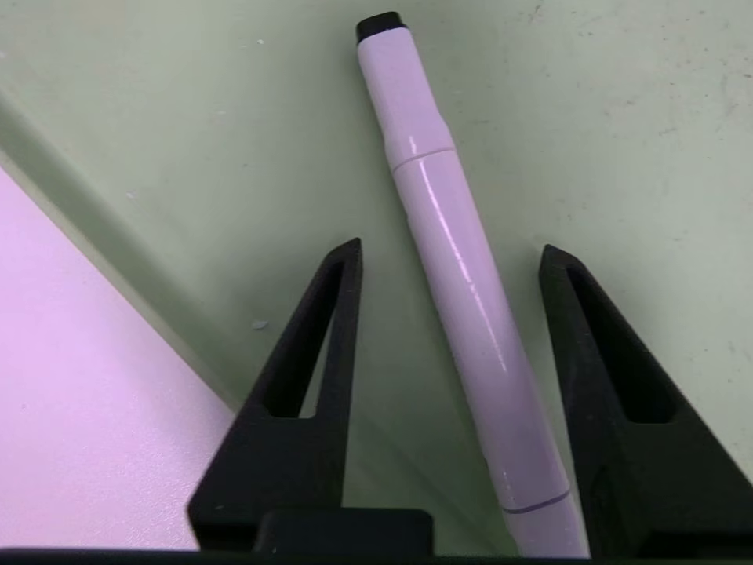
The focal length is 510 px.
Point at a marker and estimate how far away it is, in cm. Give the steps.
Location: (445, 224)
Edge pixels: (434, 301), (500, 279)
Apparent size = √((500 − 434)² + (301 − 279)²) = 70 px
Actual size ≈ 1.5 cm
Distance = focal length × actual size ÷ apparent size = 510 × 1.5 ÷ 70 = 10.9 cm
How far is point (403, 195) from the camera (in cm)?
11.5
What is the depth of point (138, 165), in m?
0.118
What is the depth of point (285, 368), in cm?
9.3
